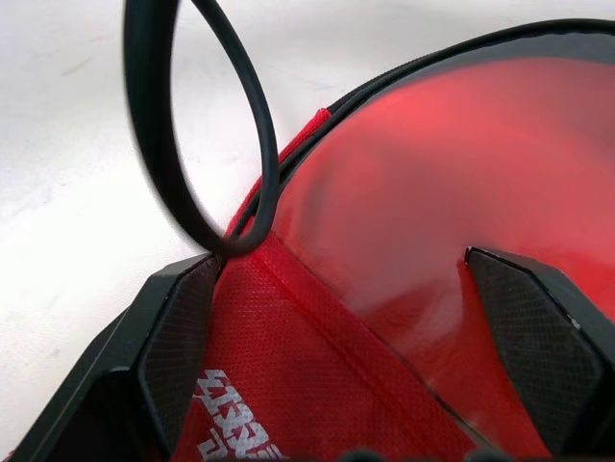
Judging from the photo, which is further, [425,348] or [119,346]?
[425,348]

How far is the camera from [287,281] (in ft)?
0.333

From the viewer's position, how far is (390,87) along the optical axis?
0.412ft

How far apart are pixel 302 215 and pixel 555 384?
2.77 inches

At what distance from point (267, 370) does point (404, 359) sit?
0.034m

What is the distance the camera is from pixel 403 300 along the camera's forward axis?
10.1 cm

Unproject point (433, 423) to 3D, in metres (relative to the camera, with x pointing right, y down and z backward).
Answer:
(0.028, 0.043, -0.084)

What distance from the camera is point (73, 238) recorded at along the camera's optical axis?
13.8 cm

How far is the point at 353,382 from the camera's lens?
0.089 m

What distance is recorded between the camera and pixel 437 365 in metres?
0.093

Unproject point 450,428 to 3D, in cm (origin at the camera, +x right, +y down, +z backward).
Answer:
(3.2, 4.4, -8.3)

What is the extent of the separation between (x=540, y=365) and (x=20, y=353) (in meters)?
0.142

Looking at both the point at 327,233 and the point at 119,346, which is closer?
the point at 119,346

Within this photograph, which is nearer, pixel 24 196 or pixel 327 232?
pixel 327 232

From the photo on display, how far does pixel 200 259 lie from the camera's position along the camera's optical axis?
0.296 ft

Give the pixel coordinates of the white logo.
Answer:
(232, 428)

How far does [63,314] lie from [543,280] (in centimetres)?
13.6

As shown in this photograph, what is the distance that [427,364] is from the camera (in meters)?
0.093
